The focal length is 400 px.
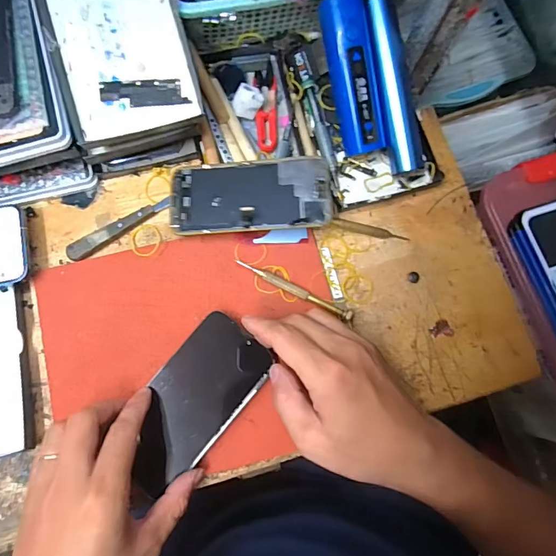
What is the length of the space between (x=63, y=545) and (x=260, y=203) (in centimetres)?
28.1

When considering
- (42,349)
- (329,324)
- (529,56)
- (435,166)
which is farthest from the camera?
(529,56)

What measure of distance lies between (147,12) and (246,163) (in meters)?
0.145

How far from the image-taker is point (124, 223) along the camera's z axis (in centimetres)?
36.5

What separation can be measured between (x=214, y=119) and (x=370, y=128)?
0.144 meters

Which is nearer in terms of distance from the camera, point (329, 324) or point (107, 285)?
point (329, 324)

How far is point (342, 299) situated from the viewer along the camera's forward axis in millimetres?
371

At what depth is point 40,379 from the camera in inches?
13.38

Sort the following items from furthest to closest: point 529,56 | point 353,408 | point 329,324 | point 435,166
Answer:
point 529,56 > point 435,166 > point 329,324 > point 353,408

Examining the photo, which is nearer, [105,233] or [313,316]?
[313,316]

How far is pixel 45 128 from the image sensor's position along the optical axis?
30.9cm

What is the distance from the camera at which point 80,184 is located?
1.202 ft

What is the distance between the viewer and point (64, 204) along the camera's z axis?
373 millimetres

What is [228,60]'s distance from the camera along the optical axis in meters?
0.408

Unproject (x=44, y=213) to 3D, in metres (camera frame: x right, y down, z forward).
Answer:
(-0.218, -0.060, 0.370)

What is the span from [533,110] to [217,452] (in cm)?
54.0

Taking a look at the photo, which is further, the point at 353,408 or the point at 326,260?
the point at 326,260

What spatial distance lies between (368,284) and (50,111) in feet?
0.991

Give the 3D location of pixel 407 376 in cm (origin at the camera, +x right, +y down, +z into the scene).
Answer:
(11.5, 8.8, 36.5)

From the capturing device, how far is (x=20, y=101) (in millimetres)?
304

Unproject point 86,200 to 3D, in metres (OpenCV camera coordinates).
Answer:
(-0.182, -0.073, 0.378)

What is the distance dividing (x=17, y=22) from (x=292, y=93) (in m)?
0.237

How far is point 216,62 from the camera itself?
1.342 ft
